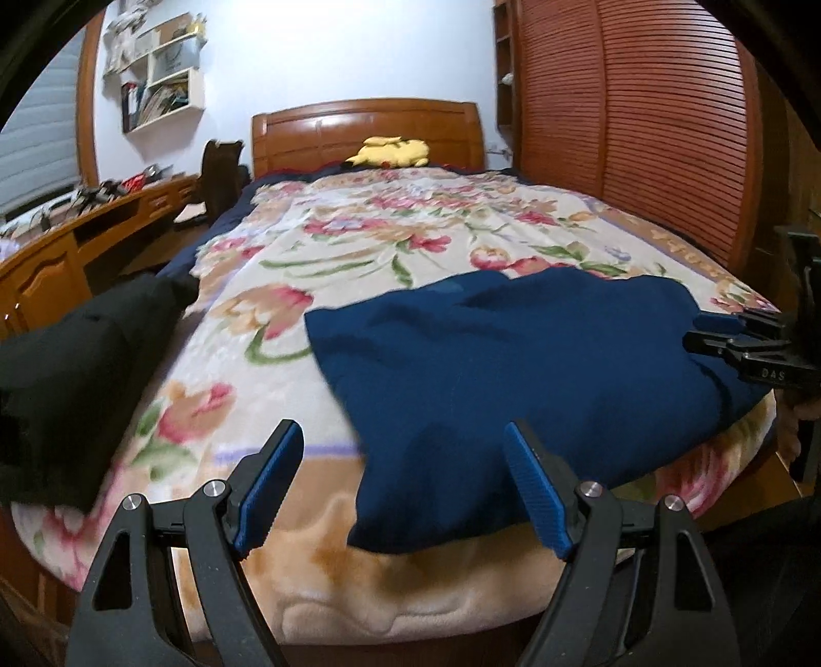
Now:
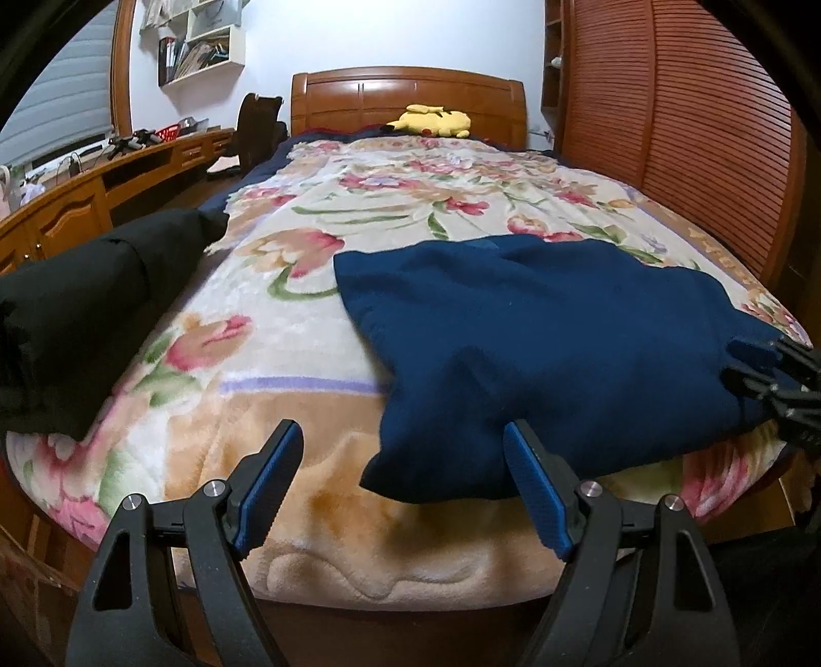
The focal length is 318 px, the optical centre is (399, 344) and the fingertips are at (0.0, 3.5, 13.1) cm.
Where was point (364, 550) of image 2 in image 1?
[363, 594]
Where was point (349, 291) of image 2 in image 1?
[322, 352]
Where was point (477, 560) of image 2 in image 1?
[465, 592]
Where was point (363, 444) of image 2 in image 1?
[349, 504]
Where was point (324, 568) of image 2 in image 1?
[330, 613]
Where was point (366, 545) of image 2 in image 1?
[364, 589]
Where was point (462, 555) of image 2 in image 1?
[450, 589]
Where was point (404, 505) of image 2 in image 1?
[390, 555]
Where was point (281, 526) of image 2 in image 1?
[288, 578]
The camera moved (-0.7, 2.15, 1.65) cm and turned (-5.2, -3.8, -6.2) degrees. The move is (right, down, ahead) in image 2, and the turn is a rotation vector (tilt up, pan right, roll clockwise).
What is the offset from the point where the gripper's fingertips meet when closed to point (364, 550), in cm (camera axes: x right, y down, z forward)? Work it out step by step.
Same point in image 1: (363, 594)
Lens distortion: too large to triangulate
Estimated depth ≈ 12.0 cm
Right of the camera ≈ -1.6 cm
Down from the camera ≈ 9.2 cm
From the fingertips = (right, down, depth) − fingertips = (-1.6, 9.2, 12.0) − (0.0, 3.5, 13.1) = (-1.6, 5.7, -1.1) cm
Between the fingers? no
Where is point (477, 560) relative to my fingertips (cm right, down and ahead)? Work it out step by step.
Same point in image 1: (465, 592)
Lens distortion: too large to triangulate
Estimated depth ≈ 11.8 cm
Right of the camera ≈ 3.6 cm
Down from the camera ≈ 9.9 cm
From the fingertips = (right, down, depth) − fingertips = (3.6, 9.9, 11.8) − (0.0, 3.5, 13.1) = (3.6, 6.4, -1.3) cm
Between the fingers? no
